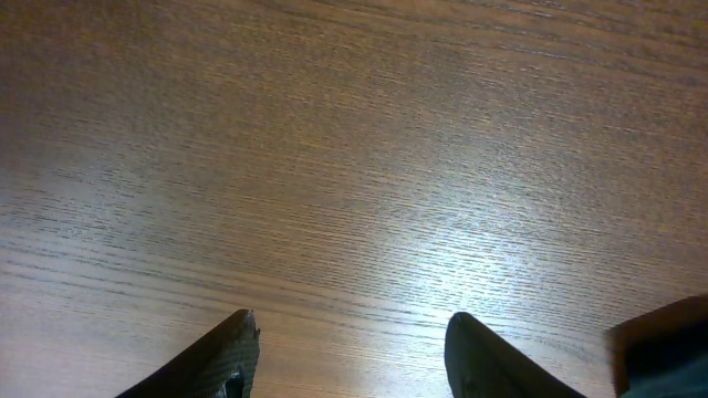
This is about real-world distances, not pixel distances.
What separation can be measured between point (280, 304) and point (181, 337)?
0.077 metres

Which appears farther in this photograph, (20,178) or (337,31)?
(20,178)

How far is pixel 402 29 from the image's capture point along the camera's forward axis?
0.458ft

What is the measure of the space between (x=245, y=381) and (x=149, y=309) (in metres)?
0.170

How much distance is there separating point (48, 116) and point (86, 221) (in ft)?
0.189

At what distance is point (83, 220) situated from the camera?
7.53 inches

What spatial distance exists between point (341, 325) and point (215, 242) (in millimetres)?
91

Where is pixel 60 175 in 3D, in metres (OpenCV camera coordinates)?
(-0.146, -0.011, 0.178)

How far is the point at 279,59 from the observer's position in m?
0.147

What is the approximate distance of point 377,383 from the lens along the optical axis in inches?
9.80

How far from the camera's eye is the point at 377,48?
5.63 inches

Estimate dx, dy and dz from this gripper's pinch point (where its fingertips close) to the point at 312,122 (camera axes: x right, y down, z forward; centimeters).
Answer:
(-1.7, -6.8, 6.5)

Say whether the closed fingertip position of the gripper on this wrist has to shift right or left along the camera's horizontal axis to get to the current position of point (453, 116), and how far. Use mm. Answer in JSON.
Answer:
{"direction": "right", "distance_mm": 44}

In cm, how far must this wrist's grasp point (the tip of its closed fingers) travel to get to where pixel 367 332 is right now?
13.8

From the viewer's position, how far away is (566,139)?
158 millimetres

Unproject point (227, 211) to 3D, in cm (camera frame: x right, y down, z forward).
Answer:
(-6.4, 0.7, 18.4)

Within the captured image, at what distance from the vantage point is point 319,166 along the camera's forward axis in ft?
0.557

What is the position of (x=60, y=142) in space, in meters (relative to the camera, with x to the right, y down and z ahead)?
(-0.138, -0.027, 0.169)

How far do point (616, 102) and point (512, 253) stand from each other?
0.085 m

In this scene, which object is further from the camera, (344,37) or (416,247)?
(416,247)

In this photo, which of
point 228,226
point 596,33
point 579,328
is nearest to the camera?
point 596,33

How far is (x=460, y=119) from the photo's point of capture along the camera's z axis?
0.156 metres

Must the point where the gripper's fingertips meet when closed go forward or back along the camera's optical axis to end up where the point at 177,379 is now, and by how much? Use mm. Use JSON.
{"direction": "back", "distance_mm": 36}

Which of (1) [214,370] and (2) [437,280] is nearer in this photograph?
(1) [214,370]

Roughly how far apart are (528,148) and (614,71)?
43mm

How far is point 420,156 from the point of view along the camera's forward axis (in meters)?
0.165

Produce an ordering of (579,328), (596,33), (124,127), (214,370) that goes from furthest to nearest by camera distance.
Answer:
1. (579,328)
2. (124,127)
3. (596,33)
4. (214,370)
